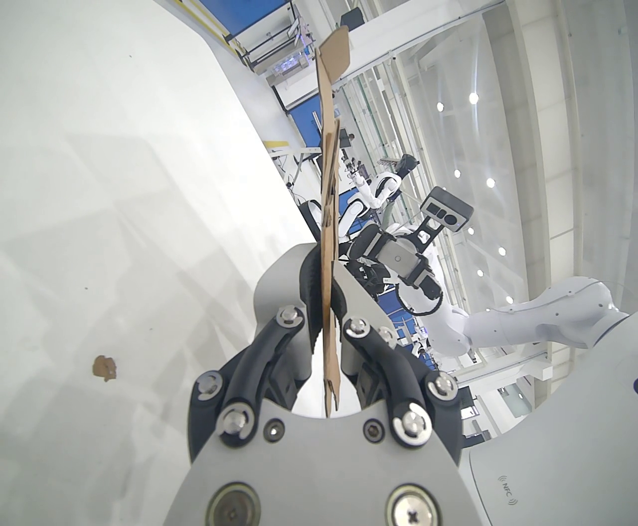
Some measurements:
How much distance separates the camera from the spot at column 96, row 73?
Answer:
17.9 centimeters
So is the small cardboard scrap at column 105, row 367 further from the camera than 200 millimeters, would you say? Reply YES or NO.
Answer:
NO
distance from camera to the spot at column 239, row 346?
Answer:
22.1 centimeters
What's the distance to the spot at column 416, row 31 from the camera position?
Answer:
357.7 centimeters
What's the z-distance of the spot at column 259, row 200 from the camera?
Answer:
41.6 centimeters
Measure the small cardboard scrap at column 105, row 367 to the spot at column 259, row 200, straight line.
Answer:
34.1 centimeters
